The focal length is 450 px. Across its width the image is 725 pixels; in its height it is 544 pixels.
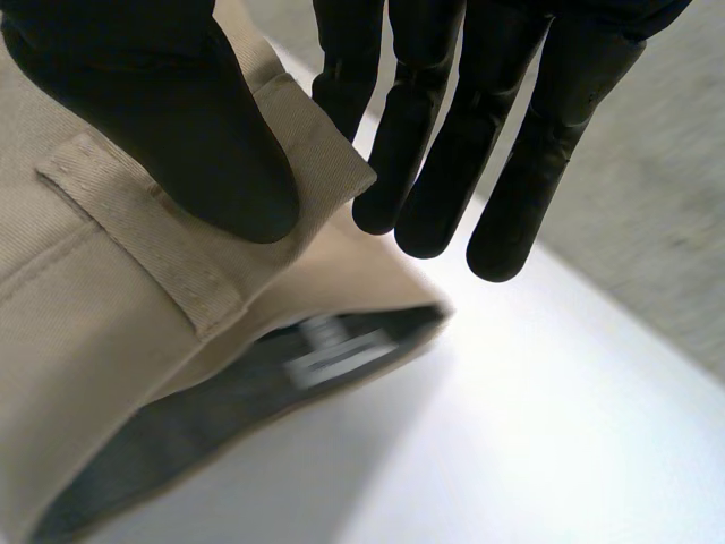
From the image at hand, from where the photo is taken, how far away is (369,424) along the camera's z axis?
0.315m

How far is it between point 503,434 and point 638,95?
443 millimetres

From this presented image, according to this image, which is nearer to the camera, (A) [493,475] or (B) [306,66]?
(A) [493,475]

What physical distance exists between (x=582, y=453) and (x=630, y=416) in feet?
0.301

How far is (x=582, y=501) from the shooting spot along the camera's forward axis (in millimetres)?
347

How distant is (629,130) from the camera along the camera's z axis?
546 mm

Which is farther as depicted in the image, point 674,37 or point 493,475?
point 674,37

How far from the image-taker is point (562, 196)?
23.74 inches

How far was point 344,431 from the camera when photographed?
305 millimetres

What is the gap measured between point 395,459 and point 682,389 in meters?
0.400

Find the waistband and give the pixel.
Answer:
(148,251)

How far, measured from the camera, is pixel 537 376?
16.21 inches

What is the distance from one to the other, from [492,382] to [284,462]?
0.196m

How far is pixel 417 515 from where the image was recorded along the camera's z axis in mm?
288

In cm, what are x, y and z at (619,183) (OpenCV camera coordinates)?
(33.3, -10.9, 56.6)

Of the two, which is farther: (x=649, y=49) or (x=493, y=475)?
(x=649, y=49)

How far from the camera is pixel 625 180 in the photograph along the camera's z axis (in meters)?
0.561

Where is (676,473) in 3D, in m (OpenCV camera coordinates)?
(0.295, 0.190, 0.410)
